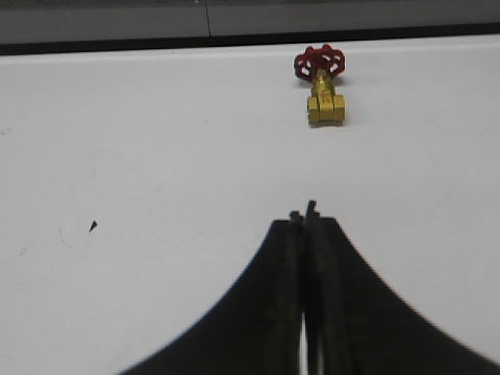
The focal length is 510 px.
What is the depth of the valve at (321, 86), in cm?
50.3
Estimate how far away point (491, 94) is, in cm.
51.2
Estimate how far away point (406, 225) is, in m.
0.403
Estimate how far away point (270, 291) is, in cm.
8.7
